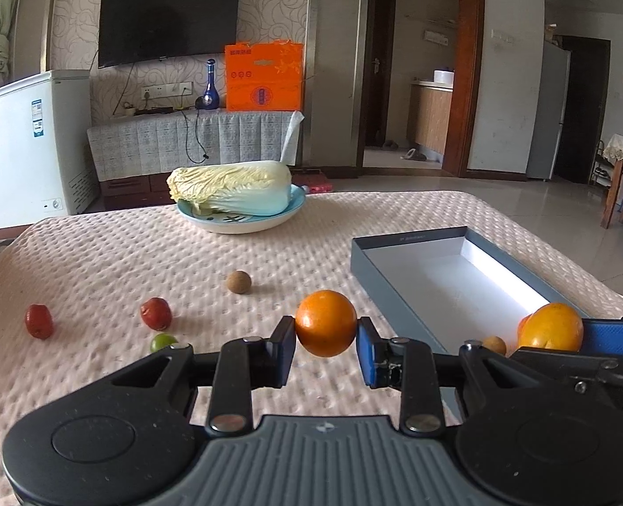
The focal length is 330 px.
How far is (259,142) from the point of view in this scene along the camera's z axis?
1.698m

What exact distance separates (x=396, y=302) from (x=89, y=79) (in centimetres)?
223.8

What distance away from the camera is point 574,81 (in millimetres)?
2667

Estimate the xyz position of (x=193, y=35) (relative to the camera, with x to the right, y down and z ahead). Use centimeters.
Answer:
(-73.5, -131.7, 159.4)

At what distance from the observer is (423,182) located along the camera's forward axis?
2.439 meters

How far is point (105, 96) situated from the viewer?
5.518ft

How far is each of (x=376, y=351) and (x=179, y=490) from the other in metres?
0.082

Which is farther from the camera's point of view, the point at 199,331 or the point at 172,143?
the point at 172,143

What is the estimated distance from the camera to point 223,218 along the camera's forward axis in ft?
1.640

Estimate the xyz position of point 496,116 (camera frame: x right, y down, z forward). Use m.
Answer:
(1.584, -1.178, 2.343)

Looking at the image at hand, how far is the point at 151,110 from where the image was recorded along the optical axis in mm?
1737

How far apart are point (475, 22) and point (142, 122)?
250.3cm

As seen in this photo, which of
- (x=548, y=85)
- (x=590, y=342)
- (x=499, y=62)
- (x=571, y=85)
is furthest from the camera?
(x=571, y=85)

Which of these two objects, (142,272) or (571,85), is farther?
(571,85)

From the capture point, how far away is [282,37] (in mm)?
1792

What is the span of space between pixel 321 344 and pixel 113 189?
1.933 meters

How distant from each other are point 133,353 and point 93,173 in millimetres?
2025

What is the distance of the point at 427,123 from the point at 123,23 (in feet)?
9.545

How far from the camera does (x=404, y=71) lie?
3.141 meters

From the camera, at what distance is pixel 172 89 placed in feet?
5.896

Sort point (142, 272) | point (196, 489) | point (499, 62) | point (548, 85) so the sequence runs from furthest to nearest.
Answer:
point (548, 85)
point (499, 62)
point (142, 272)
point (196, 489)

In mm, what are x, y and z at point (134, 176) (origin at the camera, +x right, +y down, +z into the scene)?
(-1006, -422, 1636)

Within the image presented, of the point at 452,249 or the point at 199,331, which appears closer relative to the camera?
the point at 199,331
